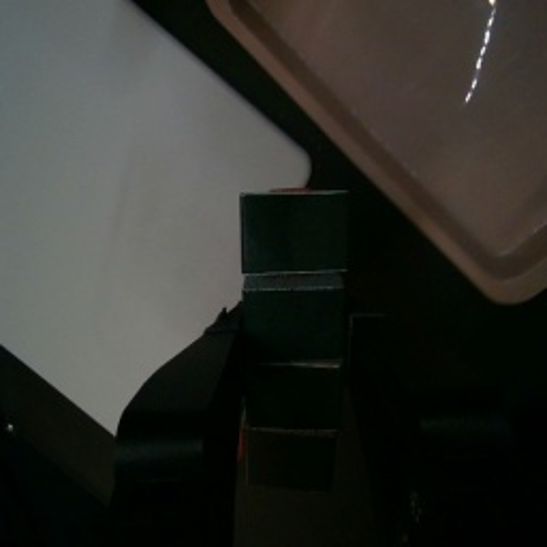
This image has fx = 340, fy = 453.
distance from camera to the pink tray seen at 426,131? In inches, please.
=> 7.0 inches
